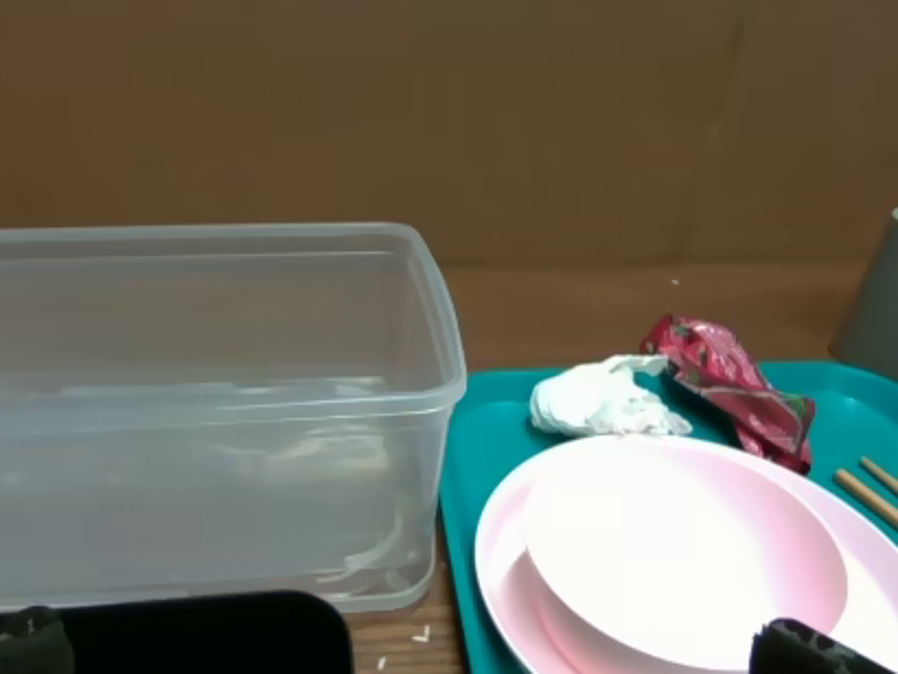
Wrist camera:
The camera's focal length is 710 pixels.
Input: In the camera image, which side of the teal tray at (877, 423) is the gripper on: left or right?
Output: Left.
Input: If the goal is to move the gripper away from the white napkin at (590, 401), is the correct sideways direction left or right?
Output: Left.
